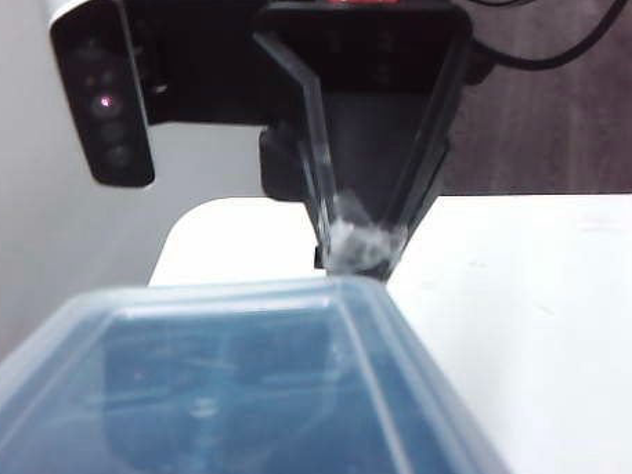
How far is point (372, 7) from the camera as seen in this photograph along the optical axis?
0.18 m

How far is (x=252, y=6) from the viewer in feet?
0.67

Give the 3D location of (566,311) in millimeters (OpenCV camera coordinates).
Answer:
(175, 53, 454)

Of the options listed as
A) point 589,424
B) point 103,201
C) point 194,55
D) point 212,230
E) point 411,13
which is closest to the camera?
point 411,13

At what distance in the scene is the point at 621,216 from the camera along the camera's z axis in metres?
0.51

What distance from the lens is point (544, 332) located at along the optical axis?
0.45 meters

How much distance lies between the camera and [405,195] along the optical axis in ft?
0.54

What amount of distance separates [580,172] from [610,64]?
519 mm

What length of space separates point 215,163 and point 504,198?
86.9 centimetres

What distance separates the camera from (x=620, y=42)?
201.6 cm

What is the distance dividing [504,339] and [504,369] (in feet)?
0.08

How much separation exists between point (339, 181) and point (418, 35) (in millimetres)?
49

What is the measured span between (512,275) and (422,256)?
0.07 meters

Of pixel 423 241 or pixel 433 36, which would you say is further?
pixel 423 241

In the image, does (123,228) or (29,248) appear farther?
(123,228)

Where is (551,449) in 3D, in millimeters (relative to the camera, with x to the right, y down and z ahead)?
(139, 126, 382)

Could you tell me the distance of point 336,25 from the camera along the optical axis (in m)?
0.18

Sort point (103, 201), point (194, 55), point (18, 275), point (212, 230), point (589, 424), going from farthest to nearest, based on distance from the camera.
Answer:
point (103, 201), point (18, 275), point (212, 230), point (589, 424), point (194, 55)

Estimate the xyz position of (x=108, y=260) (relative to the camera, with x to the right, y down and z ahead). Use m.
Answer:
(-0.337, 0.038, 1.002)

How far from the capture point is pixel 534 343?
1.443ft

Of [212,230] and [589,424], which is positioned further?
[212,230]

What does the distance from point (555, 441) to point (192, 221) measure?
0.39 metres

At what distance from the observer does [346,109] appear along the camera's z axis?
0.18 metres
